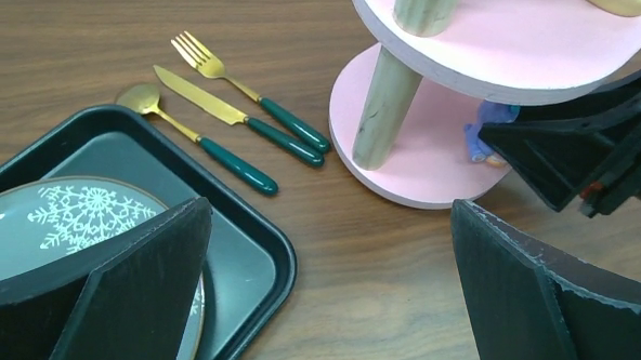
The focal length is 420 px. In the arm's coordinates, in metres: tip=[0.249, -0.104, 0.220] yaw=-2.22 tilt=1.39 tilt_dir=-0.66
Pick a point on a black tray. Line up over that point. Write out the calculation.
Black tray: at (106, 141)
Going straight down, the gripper lands at: (313, 309)
Error right in the picture ~ -0.189 m
Error up in the picture ~ 0.134 m
Picture right, in the arm's axes = (cos(yaw), sin(yaw)) = (cos(-2.22), sin(-2.22)) = (-0.605, -0.797)
Picture up, in the arm's axes = (-sin(yaw), cos(yaw)) = (0.797, -0.605)
Move = error right * picture right + error up * picture up = -0.189 * (-0.605, -0.797) + 0.134 * (0.797, -0.605) = (0.221, 0.070) m
Target = tip + move = (0.249, -0.104) + (0.221, 0.070) = (0.470, -0.034) m
Length of the move = sqrt(0.221**2 + 0.070**2) = 0.232 m
Lined up before moving (within 0.02 m)? 0.232 >= 0.02, so no
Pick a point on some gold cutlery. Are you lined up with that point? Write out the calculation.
Gold cutlery: at (196, 54)
Going straight down, the gripper lands at: (313, 309)
Error right in the picture ~ -0.130 m
Error up in the picture ~ 0.237 m
Picture right, in the arm's axes = (cos(yaw), sin(yaw)) = (cos(-2.22), sin(-2.22)) = (-0.605, -0.797)
Picture up, in the arm's axes = (-sin(yaw), cos(yaw)) = (0.797, -0.605)
Move = error right * picture right + error up * picture up = -0.130 * (-0.605, -0.797) + 0.237 * (0.797, -0.605) = (0.268, -0.040) m
Target = tip + move = (0.249, -0.104) + (0.268, -0.040) = (0.517, -0.144) m
Length of the move = sqrt(0.268**2 + (-0.040)**2) = 0.271 m
Lined up (within 0.02 m)? 0.271 >= 0.02, so no
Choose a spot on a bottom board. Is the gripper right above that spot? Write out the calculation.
Bottom board: at (429, 171)
Going straight down, the gripper lands at: (313, 309)
Error right in the picture ~ 0.093 m
Error up in the picture ~ 0.109 m
Picture right, in the arm's axes = (cos(yaw), sin(yaw)) = (cos(-2.22), sin(-2.22)) = (-0.605, -0.797)
Picture up, in the arm's axes = (-sin(yaw), cos(yaw)) = (0.797, -0.605)
Move = error right * picture right + error up * picture up = 0.093 * (-0.605, -0.797) + 0.109 * (0.797, -0.605) = (0.031, -0.140) m
Target = tip + move = (0.249, -0.104) + (0.031, -0.140) = (0.280, -0.244) m
Length of the move = sqrt(0.031**2 + (-0.140)**2) = 0.143 m
Lined up (within 0.02 m)? 0.143 >= 0.02, so no
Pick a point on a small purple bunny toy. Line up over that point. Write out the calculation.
Small purple bunny toy: at (492, 111)
Going straight down, the gripper lands at: (313, 309)
Error right in the picture ~ 0.126 m
Error up in the picture ~ 0.128 m
Picture right, in the arm's axes = (cos(yaw), sin(yaw)) = (cos(-2.22), sin(-2.22)) = (-0.605, -0.797)
Picture up, in the arm's axes = (-sin(yaw), cos(yaw)) = (0.797, -0.605)
Move = error right * picture right + error up * picture up = 0.126 * (-0.605, -0.797) + 0.128 * (0.797, -0.605) = (0.026, -0.178) m
Target = tip + move = (0.249, -0.104) + (0.026, -0.178) = (0.275, -0.282) m
Length of the move = sqrt(0.026**2 + (-0.178)**2) = 0.180 m
Lined up before moving (within 0.02 m)? 0.180 >= 0.02, so no
